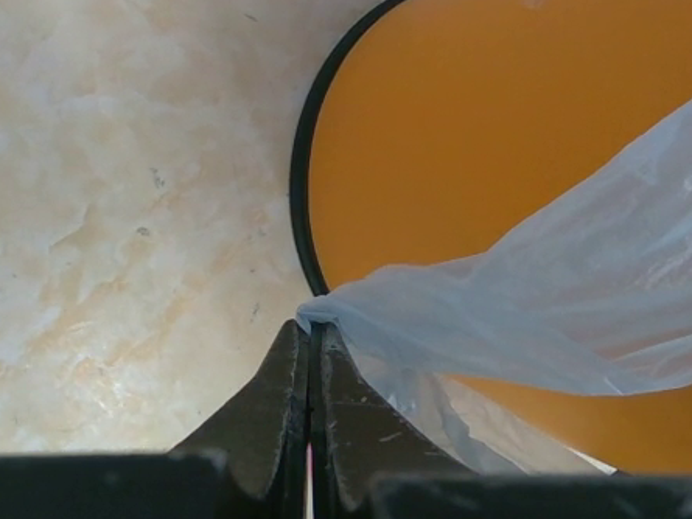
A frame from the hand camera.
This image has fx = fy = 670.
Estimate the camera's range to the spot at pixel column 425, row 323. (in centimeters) roughly 15.5 cm
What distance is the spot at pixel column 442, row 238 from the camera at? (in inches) roughly 9.7 in
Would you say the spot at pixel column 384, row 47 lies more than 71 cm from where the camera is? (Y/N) N
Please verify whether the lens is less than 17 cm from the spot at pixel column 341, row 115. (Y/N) N
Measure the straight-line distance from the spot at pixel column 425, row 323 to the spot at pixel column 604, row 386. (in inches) roughly 1.8 in
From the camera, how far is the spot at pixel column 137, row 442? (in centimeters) roughly 31.9 cm
